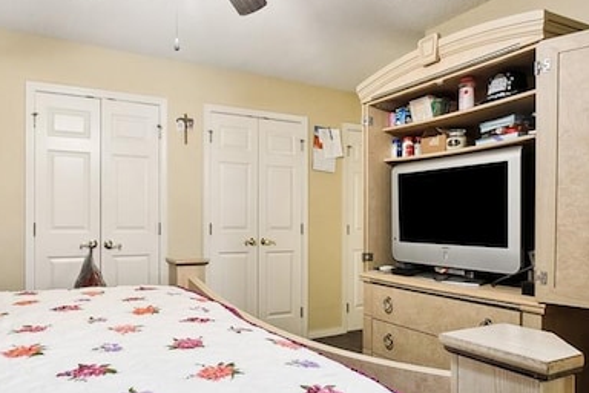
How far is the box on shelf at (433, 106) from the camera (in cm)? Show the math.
Edges: (409, 114), (451, 100)
Actual size ~ 25.4 cm
Apparent size = sqrt((451 - 409)**2 + (114 - 100)**2) = 44 px
Focal length ~ 440 px
Distance from the camera = focal length * actual size / apparent size = 440 * 25.4 / 44 = 254.0 cm
